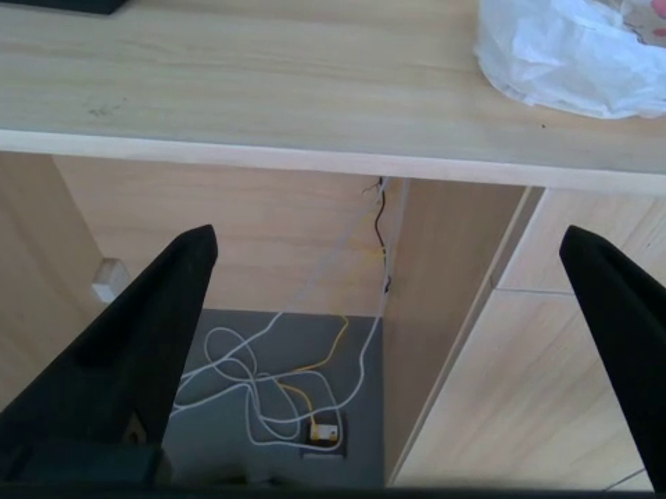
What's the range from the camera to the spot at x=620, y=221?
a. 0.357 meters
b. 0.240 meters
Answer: a
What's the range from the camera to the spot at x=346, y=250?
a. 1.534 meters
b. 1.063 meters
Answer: b
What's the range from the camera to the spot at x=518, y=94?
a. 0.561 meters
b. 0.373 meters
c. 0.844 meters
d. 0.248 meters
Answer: b
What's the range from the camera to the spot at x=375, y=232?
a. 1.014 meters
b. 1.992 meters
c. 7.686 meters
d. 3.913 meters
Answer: a
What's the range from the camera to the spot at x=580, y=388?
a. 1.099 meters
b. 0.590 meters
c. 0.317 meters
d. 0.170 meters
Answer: b
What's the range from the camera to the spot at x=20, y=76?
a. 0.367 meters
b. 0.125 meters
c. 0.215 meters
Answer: a
